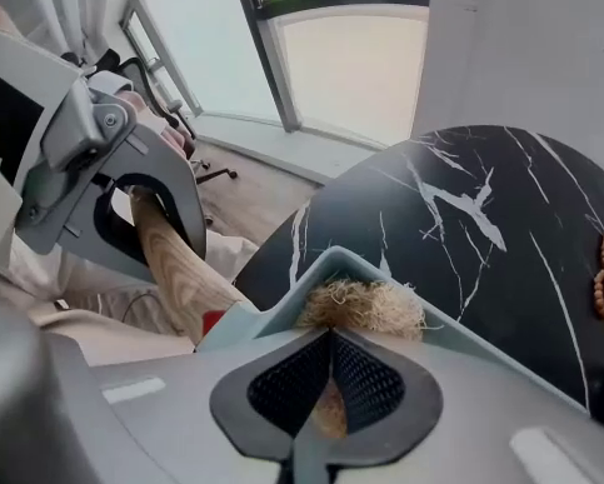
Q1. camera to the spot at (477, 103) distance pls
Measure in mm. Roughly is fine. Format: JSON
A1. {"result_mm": 283}

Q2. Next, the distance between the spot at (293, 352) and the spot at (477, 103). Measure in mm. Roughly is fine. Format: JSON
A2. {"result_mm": 624}

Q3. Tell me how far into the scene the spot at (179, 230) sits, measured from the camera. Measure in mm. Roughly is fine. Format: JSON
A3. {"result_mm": 133}

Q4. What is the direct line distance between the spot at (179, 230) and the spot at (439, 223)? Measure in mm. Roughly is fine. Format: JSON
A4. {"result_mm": 200}

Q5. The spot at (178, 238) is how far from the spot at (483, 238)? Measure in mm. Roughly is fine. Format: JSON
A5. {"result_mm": 227}

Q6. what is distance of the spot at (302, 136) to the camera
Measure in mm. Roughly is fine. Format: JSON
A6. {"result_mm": 1288}

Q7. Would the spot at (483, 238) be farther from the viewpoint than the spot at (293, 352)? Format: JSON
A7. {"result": true}

